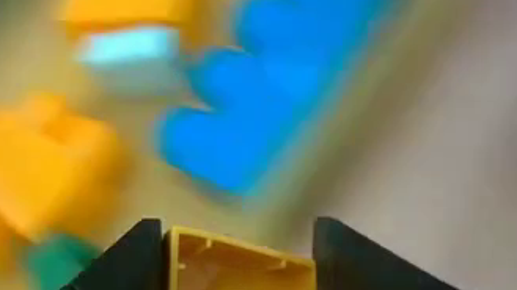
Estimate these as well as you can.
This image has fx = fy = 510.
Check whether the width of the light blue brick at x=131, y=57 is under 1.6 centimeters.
no

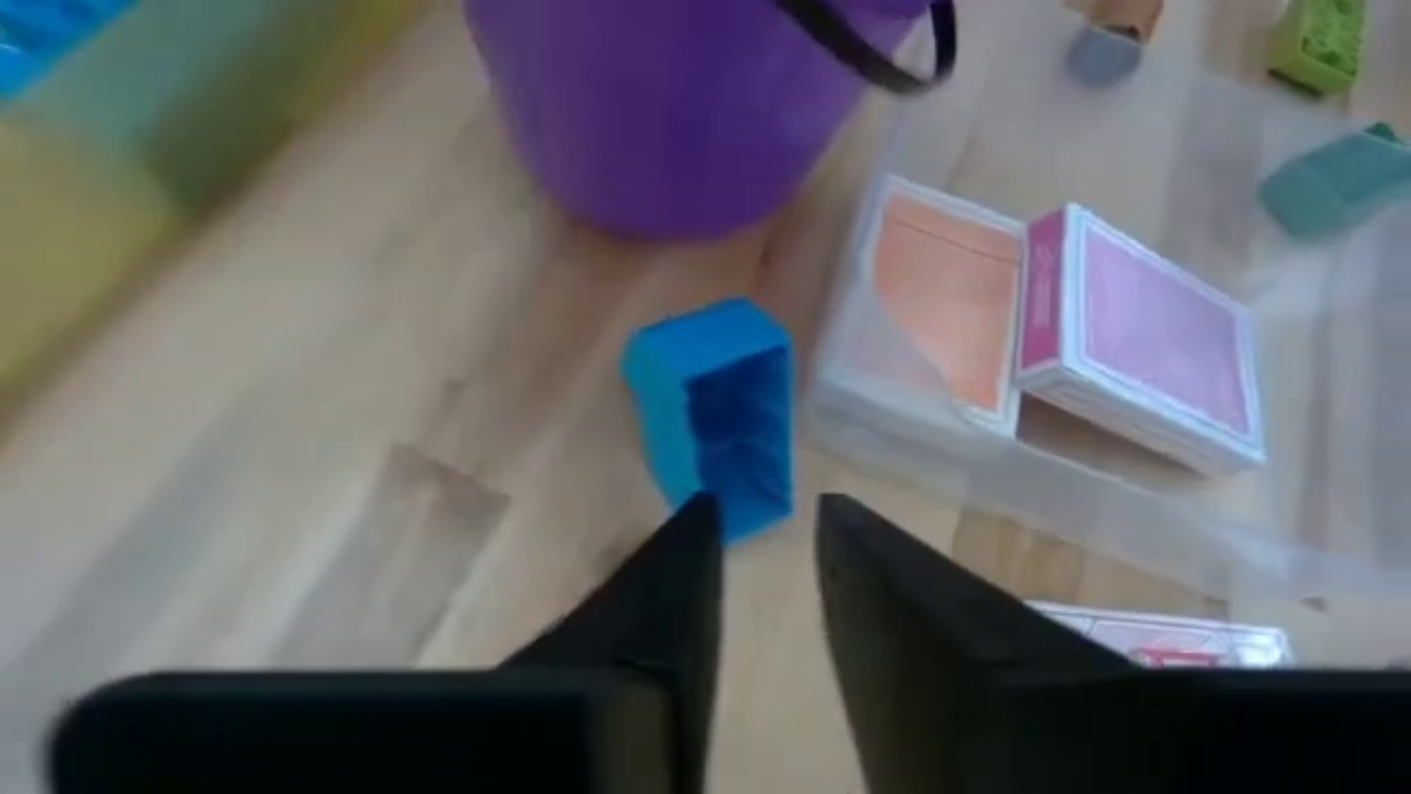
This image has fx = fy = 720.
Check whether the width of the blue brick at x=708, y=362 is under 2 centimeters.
no

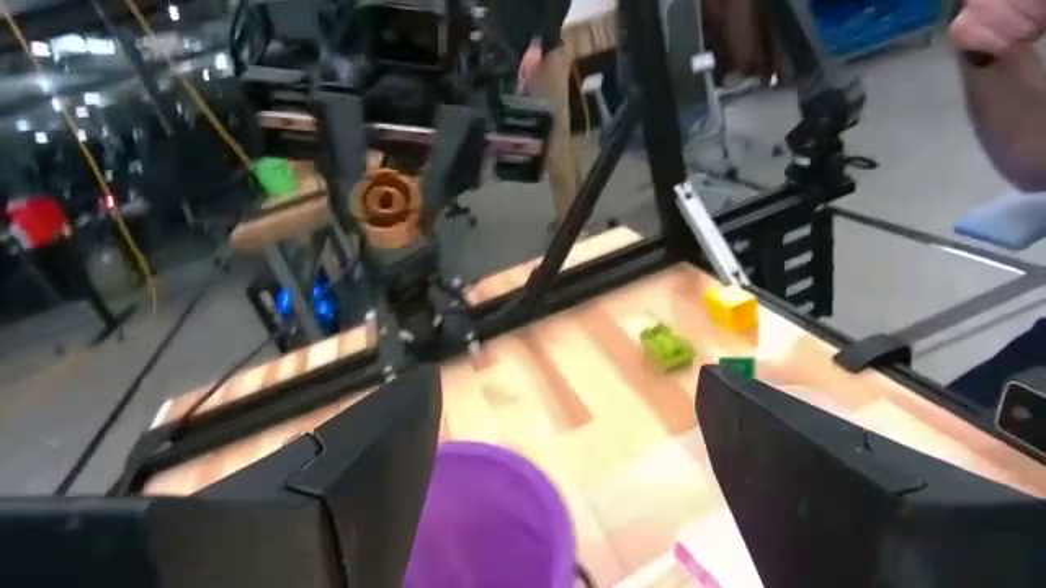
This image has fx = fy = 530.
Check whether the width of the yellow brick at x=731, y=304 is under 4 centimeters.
no

